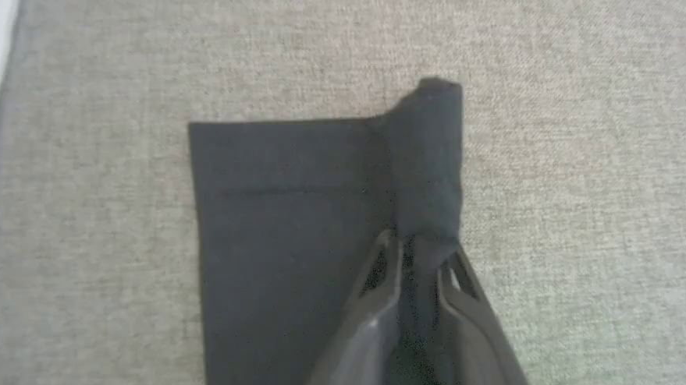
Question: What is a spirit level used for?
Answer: A spirit level is used to check whether a surface is perfectly horizontal or vertical.

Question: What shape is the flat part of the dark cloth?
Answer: Roughly rectangular

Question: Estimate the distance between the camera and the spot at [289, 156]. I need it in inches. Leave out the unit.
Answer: 4.1

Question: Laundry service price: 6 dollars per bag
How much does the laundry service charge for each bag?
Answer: The laundry service charges 6 dollars per bag.

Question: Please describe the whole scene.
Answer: The camera looks down on a beige, woven-looking surface with a dark piece of cloth lying on it. Two gripper fingers reach in from the bottom and hold a bunched-up fold on the cloth's right side. A bit of something white shows in the top left corner.

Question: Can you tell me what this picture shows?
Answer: A gripper is pinching the edge of a piece of dark grey fabric on a beige woven surface.

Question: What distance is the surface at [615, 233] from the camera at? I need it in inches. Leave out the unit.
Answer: 3.9

